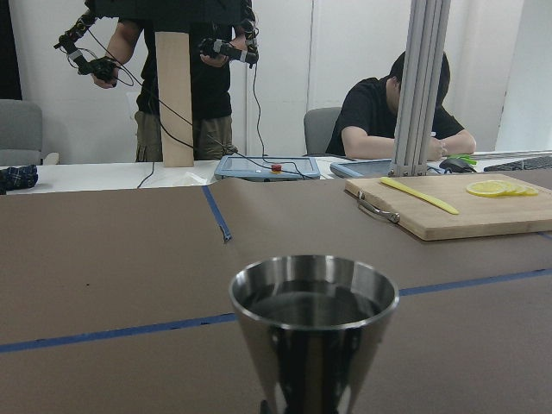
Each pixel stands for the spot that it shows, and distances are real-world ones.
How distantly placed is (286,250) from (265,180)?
0.65m

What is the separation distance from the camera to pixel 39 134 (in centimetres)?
204.5

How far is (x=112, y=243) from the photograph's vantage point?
1.508 ft

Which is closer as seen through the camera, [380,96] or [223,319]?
[223,319]

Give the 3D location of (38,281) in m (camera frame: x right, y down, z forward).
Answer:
(-0.222, 0.067, 0.373)

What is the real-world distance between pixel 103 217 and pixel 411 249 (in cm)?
39.7

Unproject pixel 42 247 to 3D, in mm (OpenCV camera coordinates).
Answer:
(-258, 43, 442)

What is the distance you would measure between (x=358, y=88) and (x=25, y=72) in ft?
6.03

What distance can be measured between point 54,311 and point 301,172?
0.85m

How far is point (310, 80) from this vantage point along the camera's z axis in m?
2.64

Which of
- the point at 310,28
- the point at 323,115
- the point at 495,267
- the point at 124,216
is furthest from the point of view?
the point at 310,28

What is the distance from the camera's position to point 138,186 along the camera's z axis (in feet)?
3.41

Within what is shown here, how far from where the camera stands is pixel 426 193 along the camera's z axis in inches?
24.62

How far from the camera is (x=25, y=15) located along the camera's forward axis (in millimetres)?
2128

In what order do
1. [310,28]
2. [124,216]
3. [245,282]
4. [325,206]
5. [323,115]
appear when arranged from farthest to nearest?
1. [310,28]
2. [323,115]
3. [325,206]
4. [124,216]
5. [245,282]

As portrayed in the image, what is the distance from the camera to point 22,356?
0.909 ft

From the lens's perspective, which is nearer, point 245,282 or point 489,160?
point 245,282

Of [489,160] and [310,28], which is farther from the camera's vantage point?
[310,28]

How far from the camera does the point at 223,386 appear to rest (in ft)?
0.84

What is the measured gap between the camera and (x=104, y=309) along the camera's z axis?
0.33 metres

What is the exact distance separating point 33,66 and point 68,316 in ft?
7.86

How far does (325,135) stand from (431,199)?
1.48m

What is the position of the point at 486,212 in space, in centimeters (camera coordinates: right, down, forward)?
(28.6, 0.5, 54.7)
